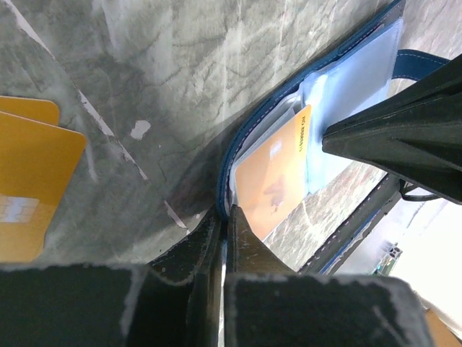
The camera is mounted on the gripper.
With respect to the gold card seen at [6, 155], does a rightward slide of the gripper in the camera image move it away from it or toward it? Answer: away from it
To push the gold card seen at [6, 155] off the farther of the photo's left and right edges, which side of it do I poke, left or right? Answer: left
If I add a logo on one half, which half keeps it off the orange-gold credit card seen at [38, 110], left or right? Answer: right
